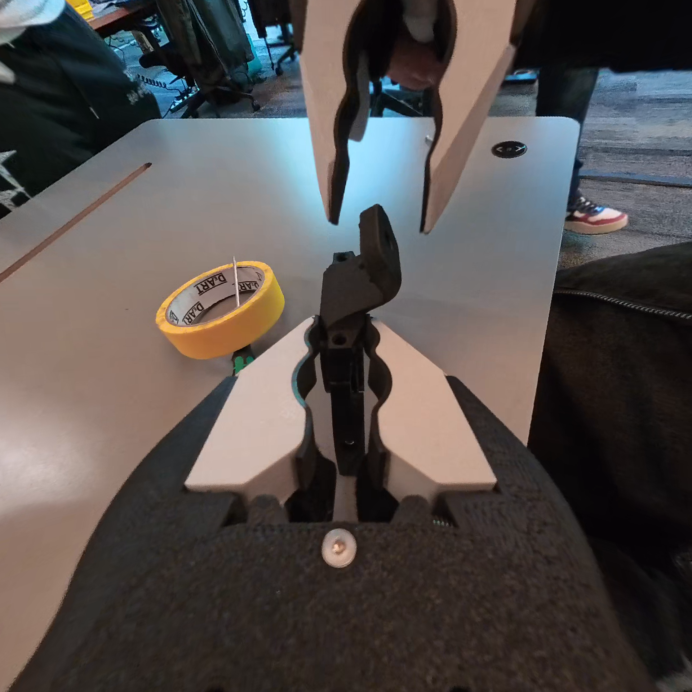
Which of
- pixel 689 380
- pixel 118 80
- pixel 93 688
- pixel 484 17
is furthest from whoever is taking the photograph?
pixel 118 80

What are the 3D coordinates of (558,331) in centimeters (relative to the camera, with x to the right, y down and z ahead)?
(16.1, -1.1, 22.0)

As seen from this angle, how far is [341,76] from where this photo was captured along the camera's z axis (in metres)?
0.116

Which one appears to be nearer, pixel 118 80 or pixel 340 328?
pixel 340 328

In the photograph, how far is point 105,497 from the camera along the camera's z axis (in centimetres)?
19.2

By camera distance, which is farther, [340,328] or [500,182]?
[500,182]

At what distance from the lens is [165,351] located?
0.252 m

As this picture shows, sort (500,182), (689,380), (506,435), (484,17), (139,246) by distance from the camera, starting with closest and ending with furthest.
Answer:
(506,435)
(484,17)
(689,380)
(500,182)
(139,246)

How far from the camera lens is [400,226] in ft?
0.938

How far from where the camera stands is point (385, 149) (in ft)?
1.209

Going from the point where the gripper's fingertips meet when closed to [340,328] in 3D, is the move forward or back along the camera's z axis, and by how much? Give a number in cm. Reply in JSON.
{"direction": "back", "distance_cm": 2.7}

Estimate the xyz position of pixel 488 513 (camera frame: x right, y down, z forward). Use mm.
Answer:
(29, 34, 58)

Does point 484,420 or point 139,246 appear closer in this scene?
point 484,420

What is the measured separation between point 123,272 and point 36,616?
0.296 metres

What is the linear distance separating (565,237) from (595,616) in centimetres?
146.2

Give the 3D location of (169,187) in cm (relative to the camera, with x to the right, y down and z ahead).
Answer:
(-25.6, -23.0, 42.0)

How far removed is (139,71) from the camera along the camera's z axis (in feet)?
9.241

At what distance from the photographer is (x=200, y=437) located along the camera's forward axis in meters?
0.074

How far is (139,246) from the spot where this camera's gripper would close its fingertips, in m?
0.334

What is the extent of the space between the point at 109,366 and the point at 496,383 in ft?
1.024

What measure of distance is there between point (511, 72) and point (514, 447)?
2.698 metres

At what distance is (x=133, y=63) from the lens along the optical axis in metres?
2.885

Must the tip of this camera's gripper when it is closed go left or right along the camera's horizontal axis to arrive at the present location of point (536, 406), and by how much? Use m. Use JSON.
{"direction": "right", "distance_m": 0.138}

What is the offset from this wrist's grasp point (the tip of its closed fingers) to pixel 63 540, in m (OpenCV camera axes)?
(-0.177, 0.137, 0.030)

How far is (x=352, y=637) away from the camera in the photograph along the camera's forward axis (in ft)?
0.133

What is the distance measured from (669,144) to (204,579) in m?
2.166

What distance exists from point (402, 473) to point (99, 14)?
2.984m
